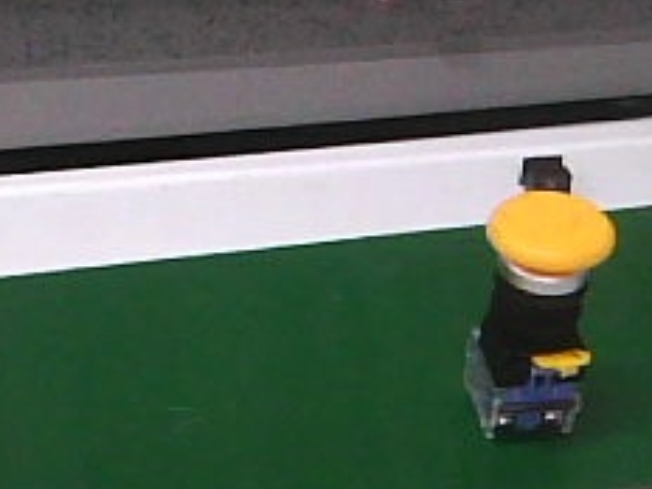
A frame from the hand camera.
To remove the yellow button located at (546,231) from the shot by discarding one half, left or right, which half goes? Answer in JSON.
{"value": "right"}
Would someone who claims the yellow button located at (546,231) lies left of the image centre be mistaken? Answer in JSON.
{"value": "yes"}
